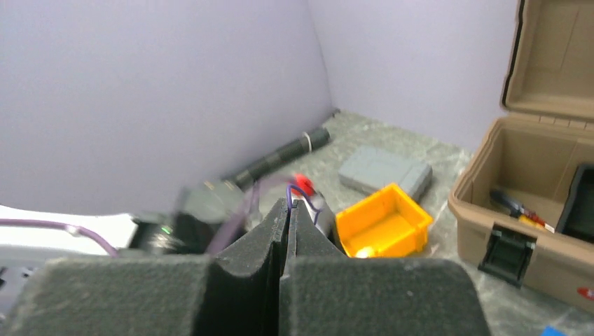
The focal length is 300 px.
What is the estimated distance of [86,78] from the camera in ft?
1.920

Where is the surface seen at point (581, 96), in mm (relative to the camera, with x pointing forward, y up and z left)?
(489, 113, -455)

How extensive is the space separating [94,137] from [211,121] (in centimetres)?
26.0

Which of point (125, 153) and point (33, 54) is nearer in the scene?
point (33, 54)

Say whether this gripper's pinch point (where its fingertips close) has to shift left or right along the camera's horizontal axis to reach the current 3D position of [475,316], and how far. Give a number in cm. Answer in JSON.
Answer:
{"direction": "right", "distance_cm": 2.3}

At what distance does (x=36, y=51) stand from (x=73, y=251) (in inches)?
16.52

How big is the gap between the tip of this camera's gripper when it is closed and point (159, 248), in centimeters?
25.4

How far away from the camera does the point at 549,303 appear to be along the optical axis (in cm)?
47.3

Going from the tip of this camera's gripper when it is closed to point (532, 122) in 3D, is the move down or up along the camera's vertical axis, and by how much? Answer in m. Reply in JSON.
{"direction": "up", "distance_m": 0.095}

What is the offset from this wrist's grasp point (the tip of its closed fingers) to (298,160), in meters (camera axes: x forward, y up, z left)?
(0.754, 0.036, 0.007)

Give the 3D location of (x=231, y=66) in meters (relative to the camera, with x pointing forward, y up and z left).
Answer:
(0.769, 0.255, 0.180)

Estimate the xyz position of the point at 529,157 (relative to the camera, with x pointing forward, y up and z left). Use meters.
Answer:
(0.550, 0.016, -0.415)

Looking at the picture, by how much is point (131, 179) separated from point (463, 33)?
0.785 metres

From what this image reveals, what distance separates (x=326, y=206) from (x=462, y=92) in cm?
54.1

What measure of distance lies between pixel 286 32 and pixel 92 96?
19.67 inches

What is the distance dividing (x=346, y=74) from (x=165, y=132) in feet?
1.769

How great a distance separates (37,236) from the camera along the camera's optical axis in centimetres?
32.7

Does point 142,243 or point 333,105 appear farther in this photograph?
point 333,105

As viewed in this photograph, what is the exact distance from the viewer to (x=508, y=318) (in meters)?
0.474

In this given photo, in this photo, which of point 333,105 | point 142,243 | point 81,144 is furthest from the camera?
point 333,105

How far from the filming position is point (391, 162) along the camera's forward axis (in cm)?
72.1

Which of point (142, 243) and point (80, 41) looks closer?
point (142, 243)

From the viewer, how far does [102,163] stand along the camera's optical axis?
65.7 centimetres

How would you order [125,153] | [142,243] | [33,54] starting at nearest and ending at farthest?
[142,243] < [33,54] < [125,153]

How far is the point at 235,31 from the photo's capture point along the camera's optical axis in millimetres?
745

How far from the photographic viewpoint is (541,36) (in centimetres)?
47.4

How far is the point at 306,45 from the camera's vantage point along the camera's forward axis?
2.947ft
